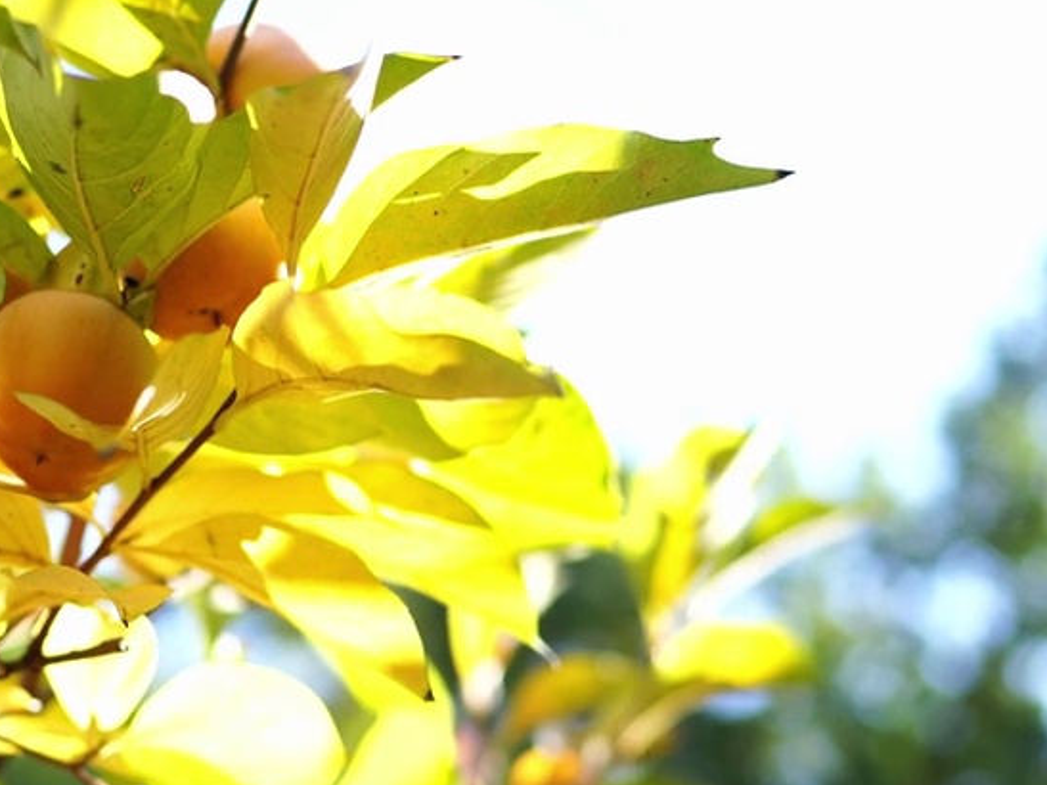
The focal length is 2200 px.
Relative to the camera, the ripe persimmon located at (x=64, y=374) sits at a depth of seven hundred sixteen millimetres.
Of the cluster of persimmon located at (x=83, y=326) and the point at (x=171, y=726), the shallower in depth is the cluster of persimmon located at (x=83, y=326).
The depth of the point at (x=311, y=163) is seven hundred twelve millimetres.
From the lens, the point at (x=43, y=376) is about seven hundred fourteen millimetres away.
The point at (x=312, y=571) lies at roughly eight hundred thirteen millimetres from the camera.
